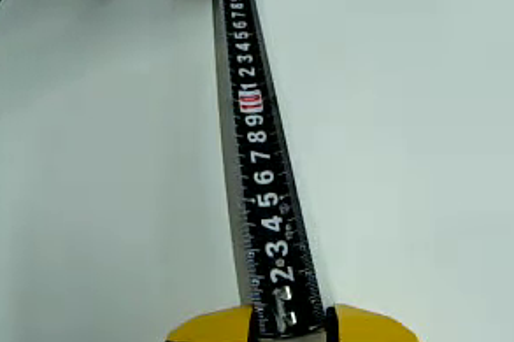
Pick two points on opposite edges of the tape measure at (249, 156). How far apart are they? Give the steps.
True size ≈ 2.7 cm
Edge pixels: (225, 162), (284, 148)
Size in the image = √((284 − 225)² + (162 − 148)²) = 61 px
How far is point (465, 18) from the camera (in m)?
0.25
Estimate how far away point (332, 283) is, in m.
0.13
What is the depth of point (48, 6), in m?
0.24
